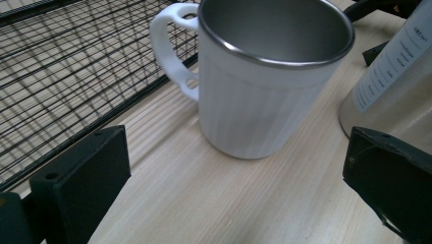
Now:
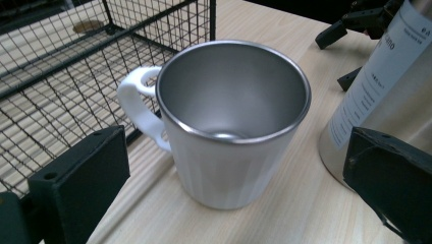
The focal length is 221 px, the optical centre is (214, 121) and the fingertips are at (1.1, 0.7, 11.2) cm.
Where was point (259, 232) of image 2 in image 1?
[276, 182]
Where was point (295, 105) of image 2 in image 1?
[335, 45]
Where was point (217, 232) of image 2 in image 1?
[235, 179]
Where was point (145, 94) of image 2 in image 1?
[182, 26]
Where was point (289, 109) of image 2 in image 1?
[327, 49]
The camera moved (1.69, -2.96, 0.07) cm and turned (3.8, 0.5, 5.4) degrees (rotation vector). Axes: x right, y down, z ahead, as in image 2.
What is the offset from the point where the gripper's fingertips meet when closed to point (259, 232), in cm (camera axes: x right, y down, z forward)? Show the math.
Same point in image 1: (276, 182)
Lens distortion: small
With the camera's turn undone = (276, 182) rotated by (-3.8, -0.5, -5.4) degrees = (281, 192)
Parallax in y = 192 − 232 = -40 px
Pixels from centre = 192 − 121 = 71 px
Depth = (focal length × move down − pixels from centre × move ahead) / parallax = (221 × (-2.96) − 71 × 0.07) / (-40) = (-654.16 − 4.97) / (-40) = -659.13 / (-40) = 16.5 cm
Right of the camera = (x − centre x) × depth / focal length = (259 − 214) × 16.5 / 221 = 3.4 cm
Down from the camera = (y − centre y) × depth / focal length = (232 − 121) × 16.5 / 221 = 8.3 cm
From the fingertips = (right, down, depth) − fingertips = (3.4, 8.3, 16.5) − (1.1, 0.7, 11.2) = (2.3, 7.6, 5.3) cm
Between the fingers? no
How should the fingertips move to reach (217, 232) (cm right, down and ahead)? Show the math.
Same point in image 1: (235, 179)
Lens distortion: small
With the camera's turn undone = (235, 179) rotated by (-3.8, -0.5, -5.4) degrees = (240, 193)
Parallax in y = 193 − 232 = -39 px
Pixels from centre = 193 − 121 = 72 px
Depth = (focal length × move down − pixels from centre × move ahead) / parallax = (221 × (-2.96) − 72 × 0.07) / (-39) = (-654.16 − 5.04) / (-39) = -659.2 / (-39) = 16.9 cm
Right of the camera = (x − centre x) × depth / focal length = (217 − 214) × 16.9 / 221 = 0.2 cm
Down from the camera = (y − centre y) × depth / focal length = (232 − 121) × 16.9 / 221 = 8.5 cm
From the fingertips = (right, down, depth) − fingertips = (0.2, 8.5, 16.9) − (1.1, 0.7, 11.2) = (-0.9, 7.8, 5.7) cm
Between the fingers? no
